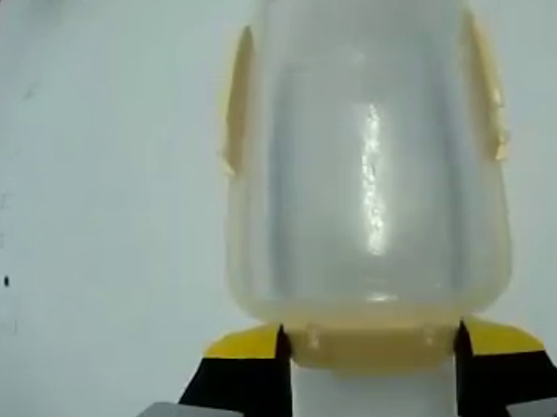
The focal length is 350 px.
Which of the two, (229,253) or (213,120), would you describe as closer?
(229,253)

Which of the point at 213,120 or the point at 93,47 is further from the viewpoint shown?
the point at 93,47

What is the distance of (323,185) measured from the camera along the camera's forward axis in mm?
199

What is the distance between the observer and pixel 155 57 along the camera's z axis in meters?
0.265

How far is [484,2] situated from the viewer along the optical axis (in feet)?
0.647

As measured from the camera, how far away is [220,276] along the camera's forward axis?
0.685ft

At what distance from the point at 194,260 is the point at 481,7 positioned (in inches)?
10.98

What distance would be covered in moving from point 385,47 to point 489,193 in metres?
0.117

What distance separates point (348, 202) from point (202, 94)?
0.134m

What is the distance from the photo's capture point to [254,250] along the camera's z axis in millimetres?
203

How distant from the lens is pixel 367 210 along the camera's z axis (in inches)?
7.43

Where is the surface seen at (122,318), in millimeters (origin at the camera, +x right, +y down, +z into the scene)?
(-117, 80, 223)

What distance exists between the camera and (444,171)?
0.590ft

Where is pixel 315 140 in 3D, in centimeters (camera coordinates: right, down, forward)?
(2.2, -4.1, 20.7)

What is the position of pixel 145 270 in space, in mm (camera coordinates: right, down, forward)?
(-94, 44, 225)

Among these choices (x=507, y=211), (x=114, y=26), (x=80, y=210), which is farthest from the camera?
(x=114, y=26)

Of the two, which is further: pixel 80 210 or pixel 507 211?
pixel 80 210

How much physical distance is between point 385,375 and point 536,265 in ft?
0.359

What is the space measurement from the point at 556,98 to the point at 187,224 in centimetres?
26.6

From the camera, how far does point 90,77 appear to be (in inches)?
11.31

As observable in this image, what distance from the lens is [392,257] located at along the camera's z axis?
0.591ft

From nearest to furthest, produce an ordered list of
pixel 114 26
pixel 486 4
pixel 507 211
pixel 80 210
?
pixel 507 211
pixel 486 4
pixel 80 210
pixel 114 26

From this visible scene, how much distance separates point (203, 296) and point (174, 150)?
0.332ft
